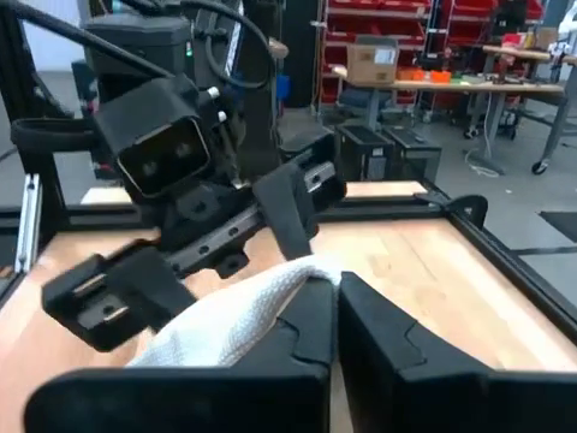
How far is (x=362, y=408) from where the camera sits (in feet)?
0.244

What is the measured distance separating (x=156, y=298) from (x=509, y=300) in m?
0.537

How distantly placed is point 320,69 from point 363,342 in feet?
16.578

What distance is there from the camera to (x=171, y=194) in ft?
0.694

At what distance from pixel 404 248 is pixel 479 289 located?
0.141 metres

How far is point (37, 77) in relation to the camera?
1.942ft

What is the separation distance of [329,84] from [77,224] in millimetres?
4528

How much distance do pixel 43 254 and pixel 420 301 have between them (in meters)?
0.587

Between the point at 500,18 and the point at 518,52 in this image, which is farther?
the point at 500,18

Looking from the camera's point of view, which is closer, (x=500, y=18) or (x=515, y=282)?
(x=515, y=282)

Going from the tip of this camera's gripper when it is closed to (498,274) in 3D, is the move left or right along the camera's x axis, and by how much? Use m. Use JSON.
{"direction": "right", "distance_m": 0.323}

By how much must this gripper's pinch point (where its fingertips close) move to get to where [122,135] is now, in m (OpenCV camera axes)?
(-0.093, -0.058, 0.079)

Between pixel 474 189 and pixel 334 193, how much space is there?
3.314m

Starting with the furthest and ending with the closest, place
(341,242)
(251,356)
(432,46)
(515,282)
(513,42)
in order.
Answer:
(432,46)
(513,42)
(341,242)
(515,282)
(251,356)

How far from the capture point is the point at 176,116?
7.54 inches

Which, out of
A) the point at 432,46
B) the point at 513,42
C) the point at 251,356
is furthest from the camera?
the point at 432,46

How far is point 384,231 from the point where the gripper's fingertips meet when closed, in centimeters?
64.0

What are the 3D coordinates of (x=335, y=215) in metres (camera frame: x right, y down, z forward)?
(0.092, -0.001, 0.752)

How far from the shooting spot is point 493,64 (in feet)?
12.956

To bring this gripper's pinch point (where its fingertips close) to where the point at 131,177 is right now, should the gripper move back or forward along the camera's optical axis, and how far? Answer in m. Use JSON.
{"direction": "forward", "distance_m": 0.086}

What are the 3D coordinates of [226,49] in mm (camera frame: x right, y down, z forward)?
(-60, -161, 378)

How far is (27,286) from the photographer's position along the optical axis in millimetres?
552

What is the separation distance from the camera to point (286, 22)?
4.730 m

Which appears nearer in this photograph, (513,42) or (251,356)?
(251,356)

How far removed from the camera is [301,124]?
4.614m

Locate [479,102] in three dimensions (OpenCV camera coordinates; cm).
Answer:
(219.6, -130.8, 440.8)

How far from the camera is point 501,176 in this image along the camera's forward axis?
347.8 centimetres
